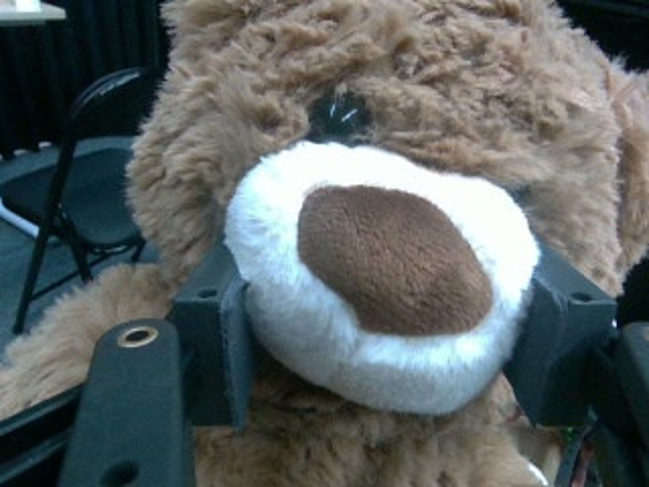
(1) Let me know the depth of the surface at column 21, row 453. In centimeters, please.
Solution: Around 6.3 centimeters.
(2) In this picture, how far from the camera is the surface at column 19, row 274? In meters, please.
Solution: Close to 1.382 meters.
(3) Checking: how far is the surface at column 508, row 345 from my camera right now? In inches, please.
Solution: 3.3 inches or so.
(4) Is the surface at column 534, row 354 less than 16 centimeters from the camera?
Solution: Yes
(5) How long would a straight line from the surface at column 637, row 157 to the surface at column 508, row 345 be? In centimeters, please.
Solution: Approximately 6.3 centimeters.
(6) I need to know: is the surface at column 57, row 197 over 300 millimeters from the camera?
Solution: Yes
